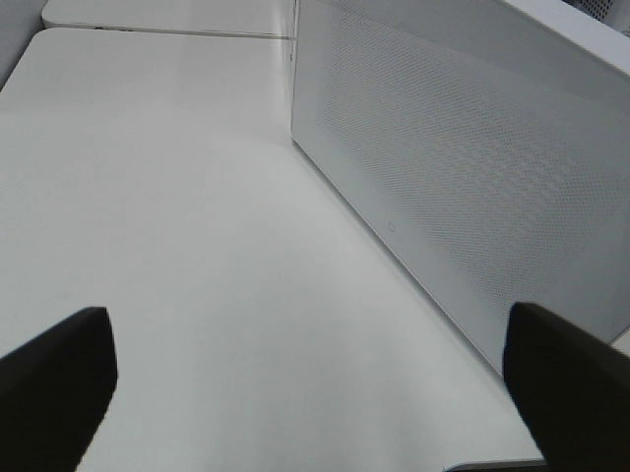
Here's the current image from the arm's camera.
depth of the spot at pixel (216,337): 38.4 cm
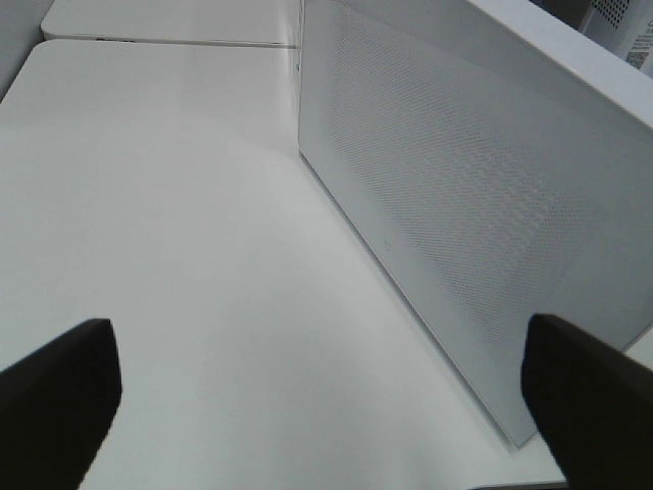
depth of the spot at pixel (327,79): 43.1 cm
